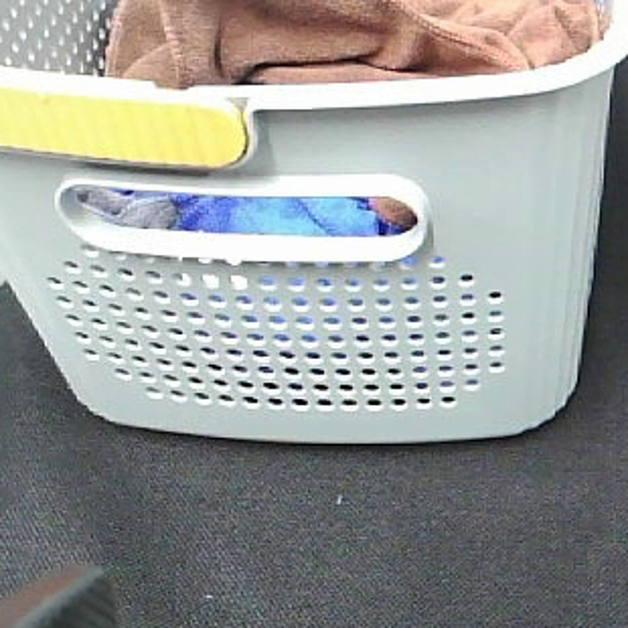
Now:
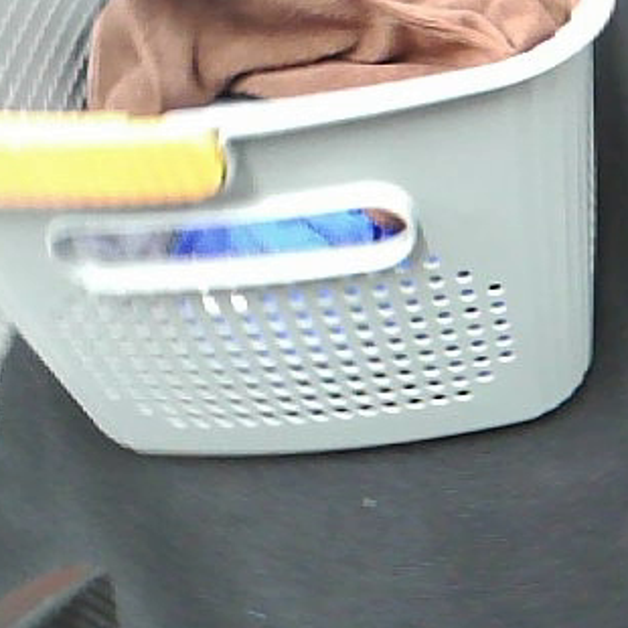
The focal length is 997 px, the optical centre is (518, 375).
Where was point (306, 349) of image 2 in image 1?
[299, 335]
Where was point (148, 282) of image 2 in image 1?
[151, 246]
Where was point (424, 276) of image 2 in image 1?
[427, 275]
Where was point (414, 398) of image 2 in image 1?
[399, 398]
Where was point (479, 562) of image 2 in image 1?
[442, 570]
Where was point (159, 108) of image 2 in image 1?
[178, 85]
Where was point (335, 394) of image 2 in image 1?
[321, 385]
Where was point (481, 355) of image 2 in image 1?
[471, 363]
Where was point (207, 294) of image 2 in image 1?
[208, 268]
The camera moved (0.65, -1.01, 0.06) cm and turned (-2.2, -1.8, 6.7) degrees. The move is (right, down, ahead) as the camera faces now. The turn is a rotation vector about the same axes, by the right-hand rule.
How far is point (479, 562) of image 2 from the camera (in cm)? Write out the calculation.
Same point in image 1: (442, 570)
Lens distortion: small
Without the rotation = (442, 570) rotated by (2.2, 1.8, -6.7) degrees = (495, 536)
Parallax in y = 536 - 562 = -26 px
Pixels from centre = 536 - 375 = 161 px
Depth = (focal length * move down - pixels from centre * move ahead) / parallax = (997 * (-1.01) - 161 * 0.06) / (-26) = (-1006.97 - 9.66) / (-26) = -1016.63 / (-26) = 39.1 cm
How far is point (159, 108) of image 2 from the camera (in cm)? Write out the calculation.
Same point in image 1: (178, 85)
Lens distortion: small
Without the rotation = (178, 85) rotated by (2.2, 1.8, -6.7) degrees = (175, 87)
Parallax in y = 87 - 108 = -21 px
Pixels from centre = 87 - 375 = -288 px
Depth = (focal length * move down - pixels from centre * move ahead) / parallax = (997 * (-1.01) - (-288) * 0.06) / (-21) = (-1006.97 - (-17.28)) / (-21) = -989.69 / (-21) = 47.1 cm
